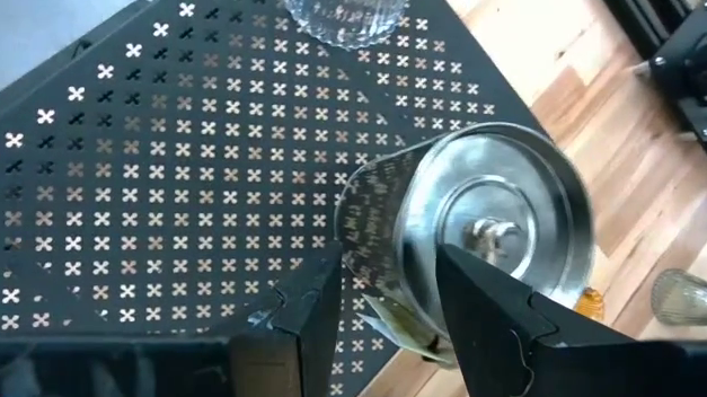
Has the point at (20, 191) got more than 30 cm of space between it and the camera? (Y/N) N
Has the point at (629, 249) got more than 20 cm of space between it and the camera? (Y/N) Y
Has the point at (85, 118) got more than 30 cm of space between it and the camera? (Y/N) N
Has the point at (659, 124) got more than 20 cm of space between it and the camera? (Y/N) Y
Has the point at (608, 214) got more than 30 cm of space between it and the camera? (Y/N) Y
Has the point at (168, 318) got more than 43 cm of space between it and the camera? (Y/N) N
